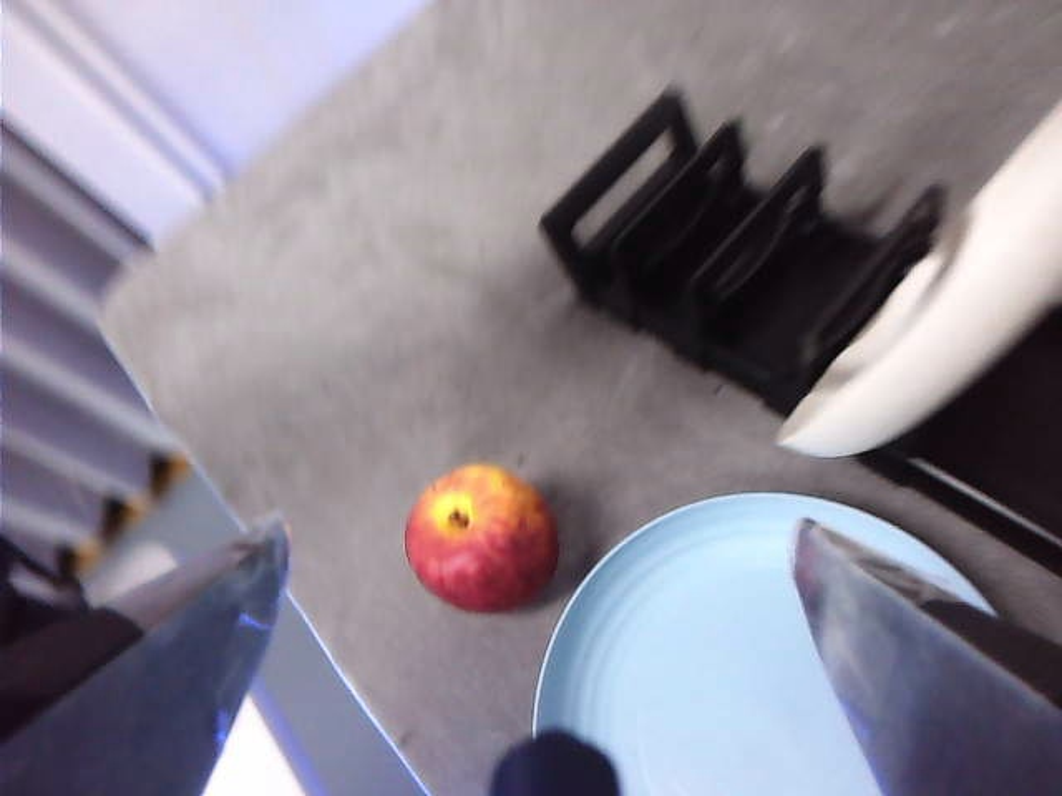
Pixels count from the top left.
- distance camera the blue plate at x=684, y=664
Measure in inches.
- Approximately 13.6 in
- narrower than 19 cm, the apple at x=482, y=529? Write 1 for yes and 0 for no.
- 1
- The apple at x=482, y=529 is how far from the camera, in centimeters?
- Approximately 36.0 cm
